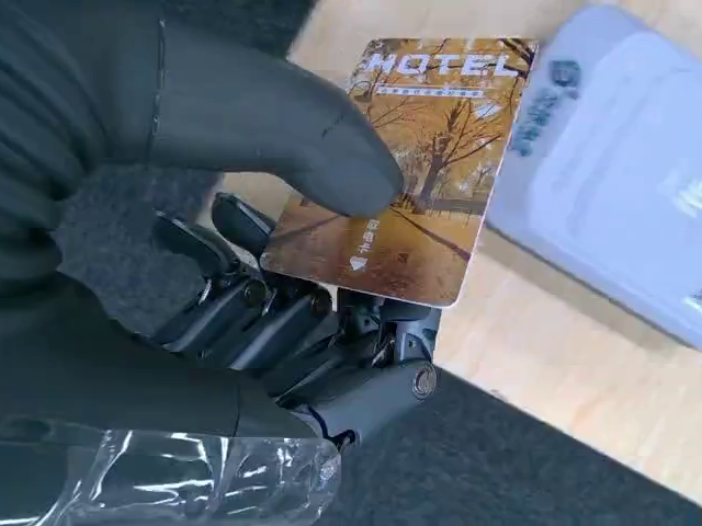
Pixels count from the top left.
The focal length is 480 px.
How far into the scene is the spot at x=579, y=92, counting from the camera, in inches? 6.2 inches
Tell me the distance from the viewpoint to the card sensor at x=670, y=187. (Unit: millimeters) 161 millimeters
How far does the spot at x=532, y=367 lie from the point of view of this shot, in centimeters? 19.8 centimeters
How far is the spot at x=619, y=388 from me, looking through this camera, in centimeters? 19.9 centimeters
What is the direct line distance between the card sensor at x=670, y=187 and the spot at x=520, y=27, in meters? 0.082 meters
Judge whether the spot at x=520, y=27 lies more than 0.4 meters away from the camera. Nope
